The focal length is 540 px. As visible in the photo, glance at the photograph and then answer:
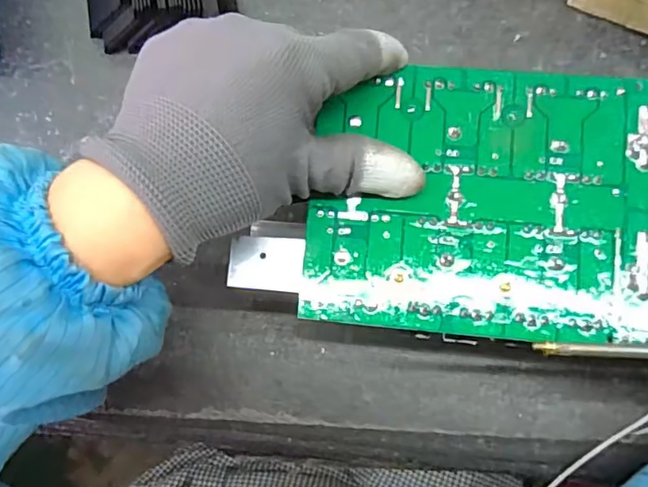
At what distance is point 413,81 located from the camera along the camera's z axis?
264 millimetres

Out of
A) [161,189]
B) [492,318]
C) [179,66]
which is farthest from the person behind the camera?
[492,318]

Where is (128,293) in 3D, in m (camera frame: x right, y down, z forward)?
(-0.077, 0.020, 0.208)

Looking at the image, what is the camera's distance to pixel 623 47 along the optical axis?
14.20 inches

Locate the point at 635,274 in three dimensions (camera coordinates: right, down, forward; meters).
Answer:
(0.136, 0.014, 0.248)

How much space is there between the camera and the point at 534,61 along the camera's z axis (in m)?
0.358

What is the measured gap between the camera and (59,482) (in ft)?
3.321

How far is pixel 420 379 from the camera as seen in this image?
32.6cm

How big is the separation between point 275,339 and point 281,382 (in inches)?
1.01

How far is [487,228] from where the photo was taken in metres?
0.252

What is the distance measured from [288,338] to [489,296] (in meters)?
0.130

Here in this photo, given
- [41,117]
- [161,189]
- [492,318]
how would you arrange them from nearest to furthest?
[161,189]
[492,318]
[41,117]

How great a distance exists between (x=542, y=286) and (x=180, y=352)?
20.6cm

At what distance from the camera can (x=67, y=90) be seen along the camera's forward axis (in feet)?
1.160

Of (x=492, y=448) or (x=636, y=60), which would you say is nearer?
(x=492, y=448)

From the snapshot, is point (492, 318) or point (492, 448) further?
point (492, 448)

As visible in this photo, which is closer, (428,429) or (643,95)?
(643,95)

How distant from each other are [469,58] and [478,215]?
0.152 m

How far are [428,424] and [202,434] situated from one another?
0.135m

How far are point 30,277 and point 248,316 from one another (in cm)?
16.5

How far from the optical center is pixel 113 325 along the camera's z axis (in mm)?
202

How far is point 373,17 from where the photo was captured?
0.365 metres

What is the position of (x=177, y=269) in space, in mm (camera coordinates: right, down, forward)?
(-93, 17, 335)
